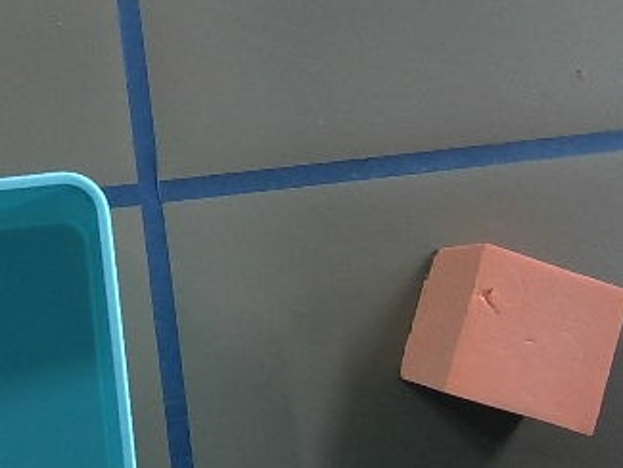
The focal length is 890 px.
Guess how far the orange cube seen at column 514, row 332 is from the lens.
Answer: Around 351 millimeters.
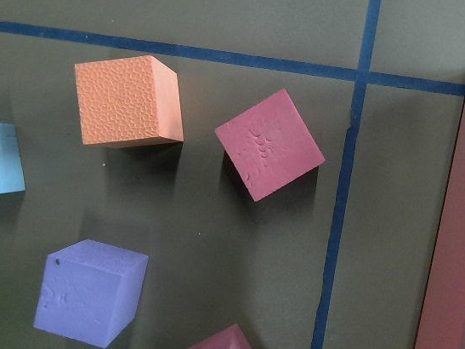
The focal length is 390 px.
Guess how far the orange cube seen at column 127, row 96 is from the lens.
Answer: Around 289 millimeters.
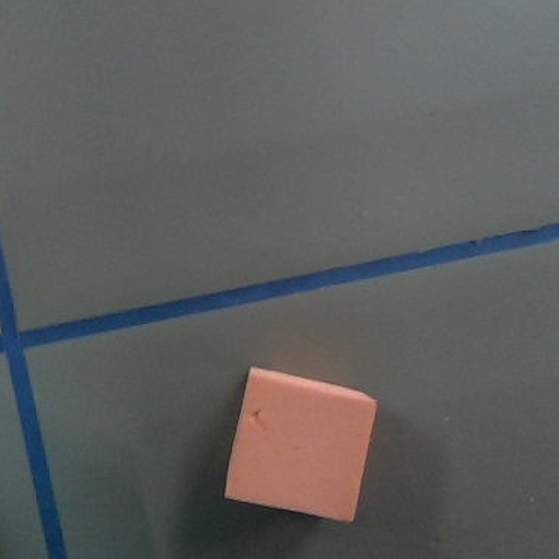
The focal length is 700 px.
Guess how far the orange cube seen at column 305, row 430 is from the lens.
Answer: Around 337 millimeters.
